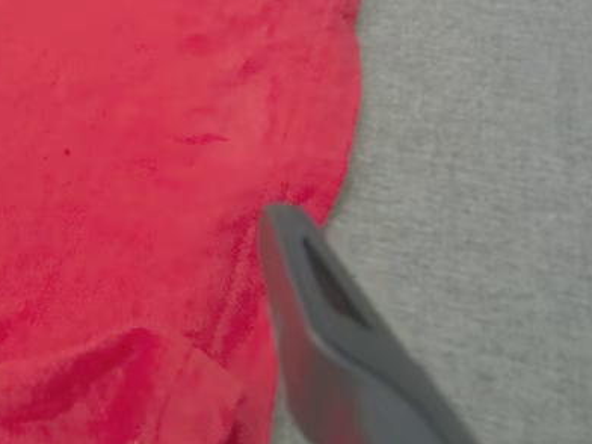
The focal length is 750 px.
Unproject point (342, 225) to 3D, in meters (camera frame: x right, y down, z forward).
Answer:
(0.011, 0.001, 0.204)

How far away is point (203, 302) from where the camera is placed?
17.9 centimetres

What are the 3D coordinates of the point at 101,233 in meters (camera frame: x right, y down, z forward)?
(-0.051, 0.003, 0.189)

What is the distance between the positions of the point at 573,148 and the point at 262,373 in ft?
0.376

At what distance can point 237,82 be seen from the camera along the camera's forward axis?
225 millimetres

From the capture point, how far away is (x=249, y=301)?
0.182 meters

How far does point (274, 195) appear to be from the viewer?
0.198m

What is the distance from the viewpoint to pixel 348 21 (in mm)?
241

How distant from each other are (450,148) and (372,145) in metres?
0.022

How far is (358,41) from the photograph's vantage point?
240 mm

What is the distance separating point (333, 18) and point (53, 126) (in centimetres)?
9.3

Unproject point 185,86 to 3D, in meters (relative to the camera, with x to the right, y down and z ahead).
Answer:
(-0.033, -0.041, 0.223)

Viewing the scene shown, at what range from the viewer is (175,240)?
189 mm

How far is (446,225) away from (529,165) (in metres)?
0.033

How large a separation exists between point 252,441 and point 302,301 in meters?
0.085

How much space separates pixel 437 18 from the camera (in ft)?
0.845

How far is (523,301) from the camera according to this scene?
19.8 centimetres
